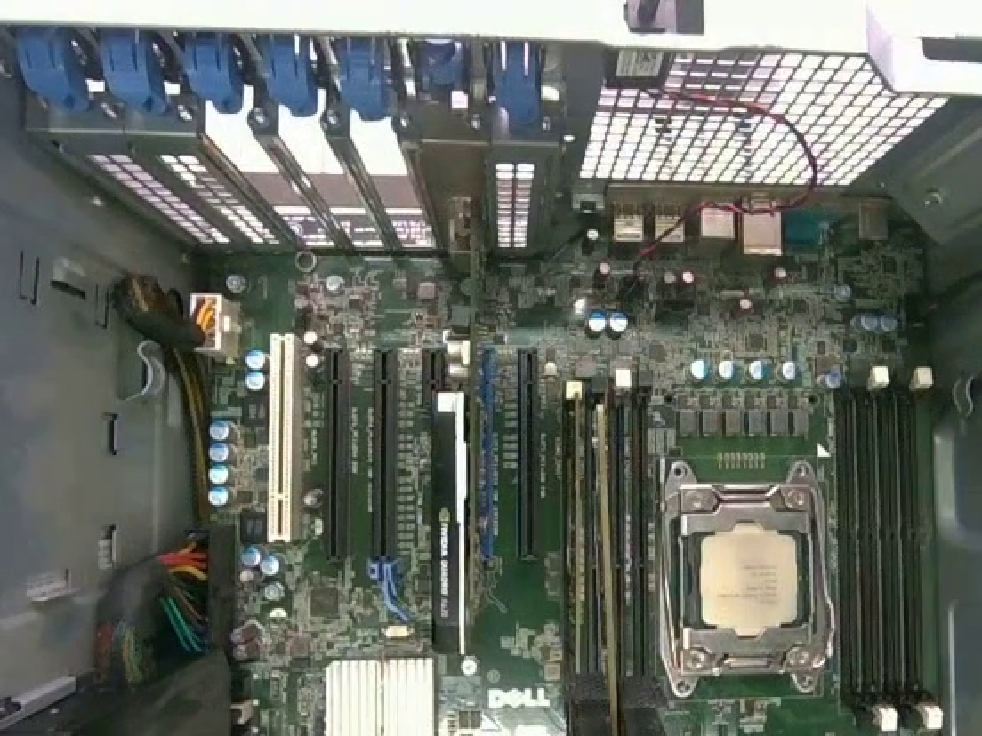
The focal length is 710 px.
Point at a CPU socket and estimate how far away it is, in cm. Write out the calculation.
Position in the image: (748, 578)
Edge pixels: (740, 485), (748, 673)
Size in the image = √((748 - 740)² + (673 - 485)²) = 188 px
True size ≈ 8.2 cm
Depth = focal length · true size / size in the image = 710 · 8.2 / 188 = 31.0 cm
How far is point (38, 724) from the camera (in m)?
0.19
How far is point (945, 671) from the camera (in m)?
0.32
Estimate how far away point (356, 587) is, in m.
0.30
